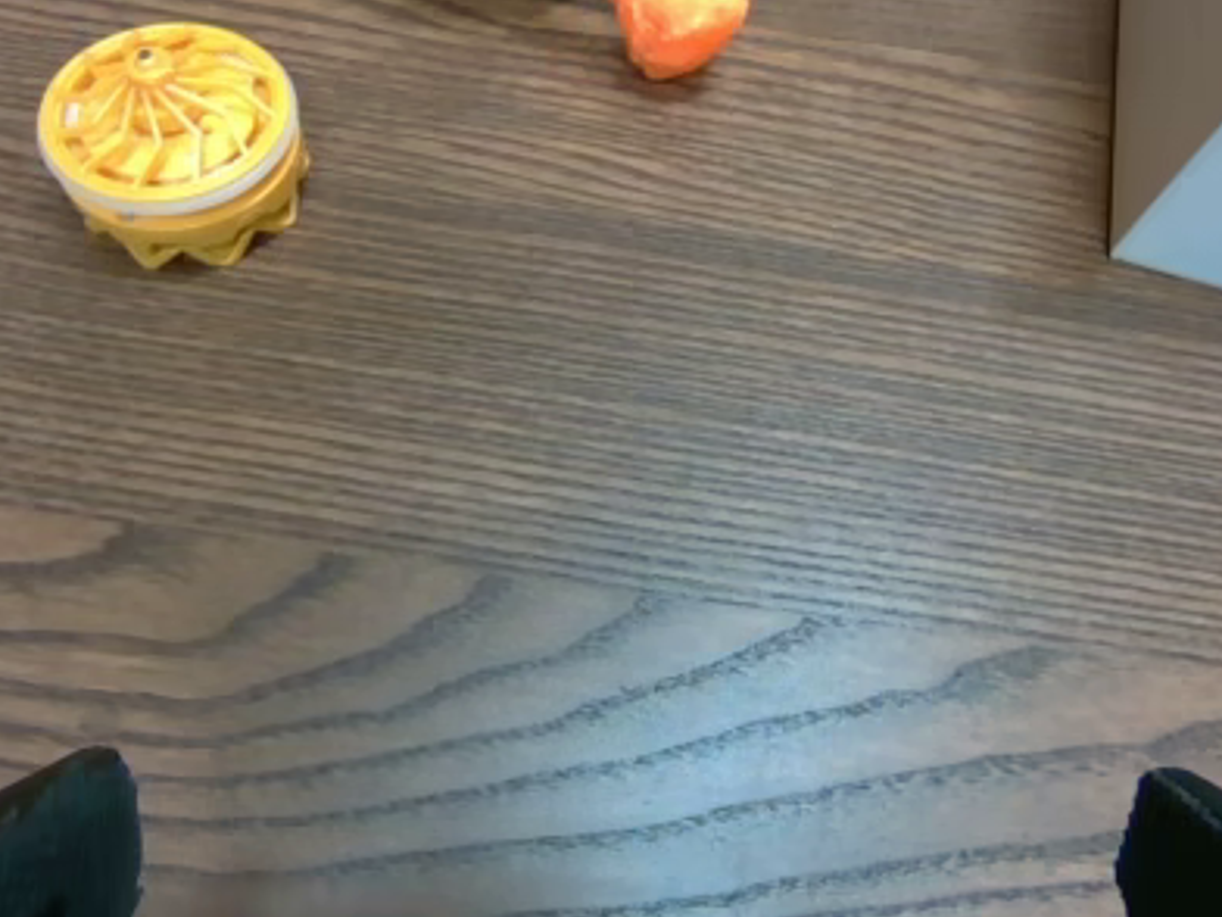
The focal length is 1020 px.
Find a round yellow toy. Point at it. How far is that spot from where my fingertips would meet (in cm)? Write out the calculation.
Where the fingertips would meet: pixel (627, 801), depth ≈ 9.5 cm
Round yellow toy: pixel (173, 145), depth ≈ 20.2 cm
Forward = object depth - fingertip depth = 20.2 - 9.5 = 10.7 cm
Right of the fingertips ≈ -9.2 cm
Down from the fingertips ≈ -9.3 cm
Total distance = √(forward² + right² + down²) = √(10.7² + (-9.2)² + (-9.3)²) = 16.9 cm
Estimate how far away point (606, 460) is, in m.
0.21
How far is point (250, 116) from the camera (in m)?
0.21
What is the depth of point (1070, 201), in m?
0.26
